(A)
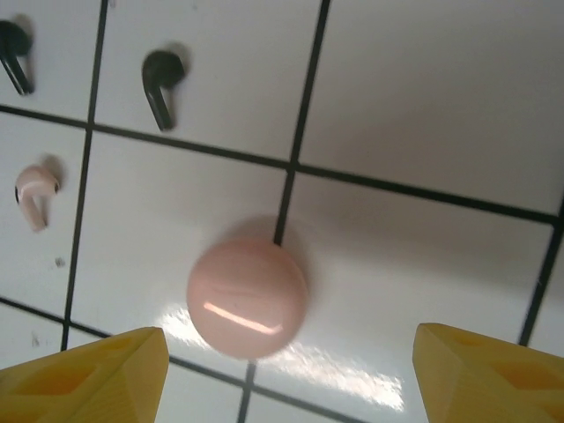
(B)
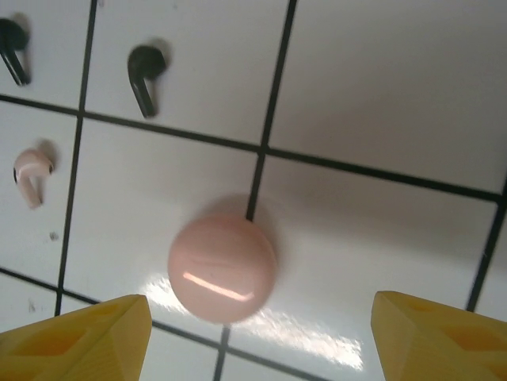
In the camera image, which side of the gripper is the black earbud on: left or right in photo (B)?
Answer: Left
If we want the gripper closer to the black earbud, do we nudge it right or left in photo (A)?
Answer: Left
